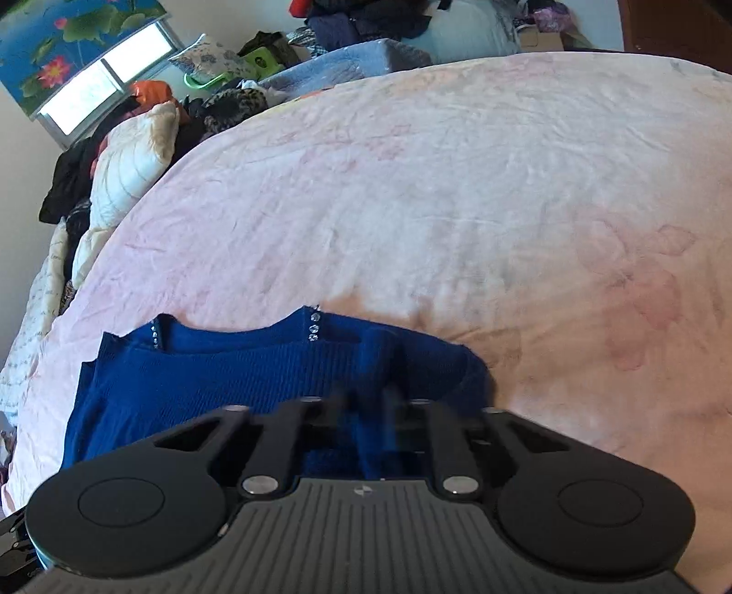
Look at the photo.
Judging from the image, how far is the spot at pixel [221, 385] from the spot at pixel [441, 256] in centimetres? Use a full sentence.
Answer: A straight line from the spot at pixel [221, 385] to the spot at pixel [441, 256] would be 15.0 centimeters long.
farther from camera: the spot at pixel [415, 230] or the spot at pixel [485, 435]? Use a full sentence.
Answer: Measured from the camera, the farther of the spot at pixel [415, 230] and the spot at pixel [485, 435] is the spot at pixel [415, 230].
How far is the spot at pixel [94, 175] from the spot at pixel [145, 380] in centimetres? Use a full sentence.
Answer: The distance from the spot at pixel [94, 175] to the spot at pixel [145, 380] is 77.7 centimeters.
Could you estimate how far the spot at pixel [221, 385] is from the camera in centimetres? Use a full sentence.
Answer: In camera coordinates, the spot at pixel [221, 385] has a depth of 17.8 centimeters.
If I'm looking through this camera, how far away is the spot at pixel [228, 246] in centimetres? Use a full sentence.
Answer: The image puts the spot at pixel [228, 246] at a depth of 31.4 centimeters.
